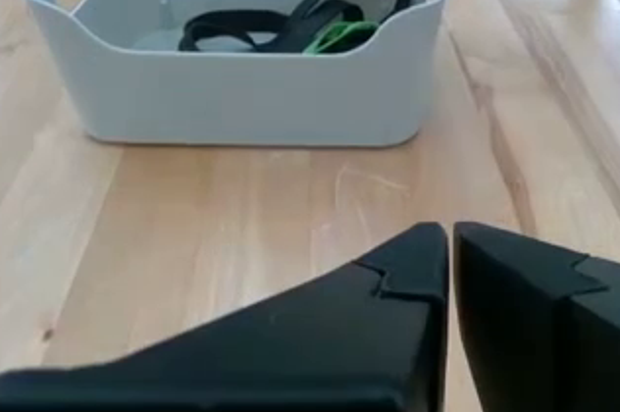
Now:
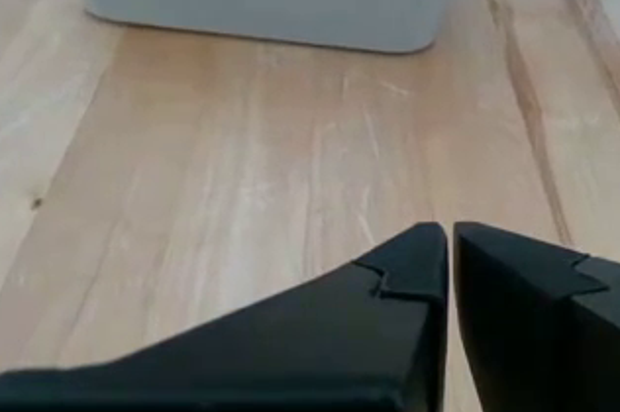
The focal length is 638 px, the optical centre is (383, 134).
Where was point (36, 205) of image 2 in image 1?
[47, 336]
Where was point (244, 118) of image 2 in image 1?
[242, 228]
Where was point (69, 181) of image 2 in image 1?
[78, 309]
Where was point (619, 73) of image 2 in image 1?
[600, 143]
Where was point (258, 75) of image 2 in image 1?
[253, 183]
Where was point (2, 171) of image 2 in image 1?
[14, 305]
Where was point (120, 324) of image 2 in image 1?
out of view
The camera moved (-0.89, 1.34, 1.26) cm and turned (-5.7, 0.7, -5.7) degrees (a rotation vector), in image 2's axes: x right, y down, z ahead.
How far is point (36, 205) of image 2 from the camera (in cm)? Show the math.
Match in image 1: (47, 336)
Lens distortion: small
Corrected for the turn = (47, 336) rotated by (5.7, -0.7, 5.7) degrees = (30, 236)
Parallax in y = 236 - 205 = 31 px
Pixels from centre = 236 - 134 = 102 px
Depth = (focal length * move down - pixels from centre * move ahead) / parallax = (638 * 1.34 - 102 * 1.26) / 31 = (854.92 - 128.52) / 31 = 726.4 / 31 = 23.4 cm
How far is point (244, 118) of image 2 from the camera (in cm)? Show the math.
Match in image 1: (242, 228)
Lens distortion: small
Corrected for the turn = (242, 228) rotated by (5.7, -0.7, 5.7) degrees = (230, 149)
Parallax in y = 149 - 118 = 31 px
Pixels from centre = 149 - 134 = 15 px
Depth = (focal length * move down - pixels from centre * move ahead) / parallax = (638 * 1.34 - 15 * 1.26) / 31 = (854.92 - 18.9) / 31 = 836.02 / 31 = 27.0 cm
